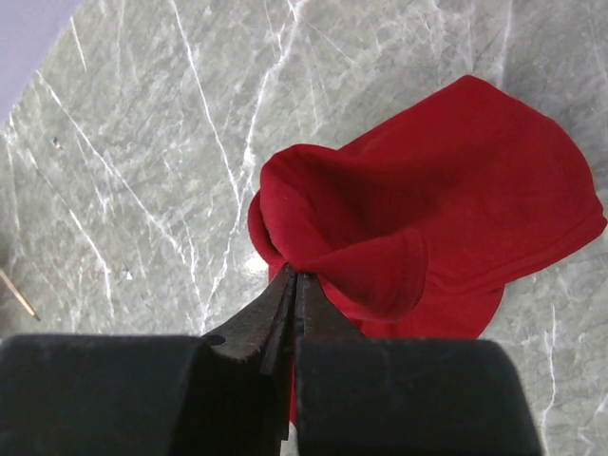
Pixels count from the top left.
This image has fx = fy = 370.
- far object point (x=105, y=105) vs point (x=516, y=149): point (x=105, y=105)
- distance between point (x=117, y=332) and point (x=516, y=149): 50 cm
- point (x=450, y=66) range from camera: 28 cm
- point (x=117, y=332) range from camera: 49 cm
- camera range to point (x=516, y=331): 29 cm
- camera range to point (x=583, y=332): 27 cm
